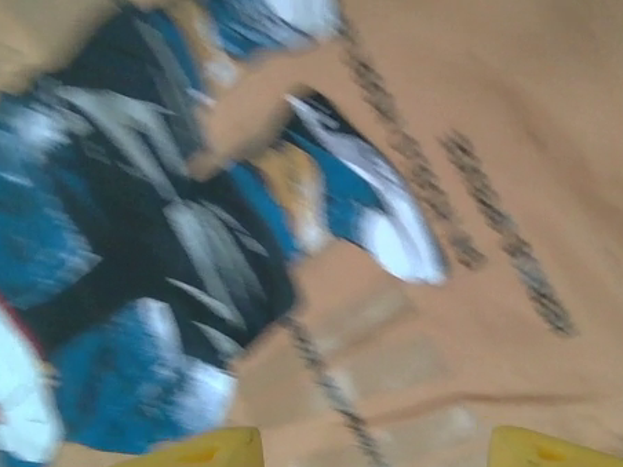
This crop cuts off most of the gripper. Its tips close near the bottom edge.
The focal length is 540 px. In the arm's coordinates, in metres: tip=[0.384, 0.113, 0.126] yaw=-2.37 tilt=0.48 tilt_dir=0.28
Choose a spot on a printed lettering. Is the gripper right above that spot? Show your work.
Printed lettering: at (506, 233)
Where the gripper would land: (500, 287)
Error right in the picture ≈ 0.000 m
Error up in the picture ≈ 0.019 m
Picture right, in the arm's axes = (cos(yaw), sin(yaw)) = (cos(-2.37), sin(-2.37)) = (-0.717, -0.697)
Picture up, in the arm's axes = (-sin(yaw), cos(yaw)) = (0.697, -0.717)
Move = error right × picture right + error up × picture up = 0.000 × (-0.717, -0.697) + 0.019 × (0.697, -0.717) = (0.013, -0.014) m
Goal = tip + move = (0.384, 0.113) + (0.013, -0.014) = (0.397, 0.099) m
Length of the move = √(0.013² + (-0.014)²) = 0.019 m
Lined up (within 0.02 m)? 0.019 < 0.02, so yes
